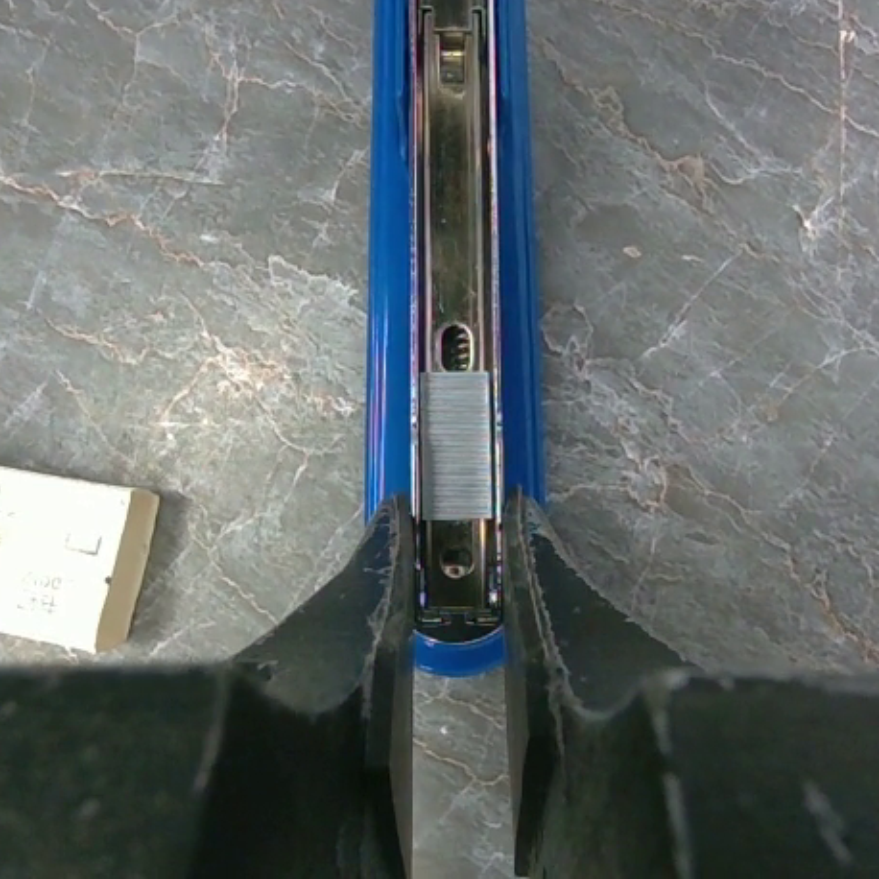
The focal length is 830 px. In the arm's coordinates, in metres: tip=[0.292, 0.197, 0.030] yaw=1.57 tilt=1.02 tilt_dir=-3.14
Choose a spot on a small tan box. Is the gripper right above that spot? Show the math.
Small tan box: at (6, 551)
Spot straight below the gripper: (465, 514)
Error right in the picture: about -0.087 m
Error up in the picture: about -0.007 m
Picture right, in the arm's axes = (cos(yaw), sin(yaw)) = (cos(1.57), sin(1.57)) = (0.001, 1.000)
Picture up, in the arm's axes = (-sin(yaw), cos(yaw)) = (-1.000, 0.001)
Move = error right * picture right + error up * picture up = -0.087 * (0.001, 1.000) + (-0.007) * (-1.000, 0.001) = (0.007, -0.087) m
New position = tip + move = (0.292, 0.197) + (0.007, -0.087) = (0.299, 0.110) m
Length of the move = sqrt(0.007^2 + (-0.087)^2) = 0.087 m
Lined up (within 0.02 m)? 0.087 >= 0.02, so no
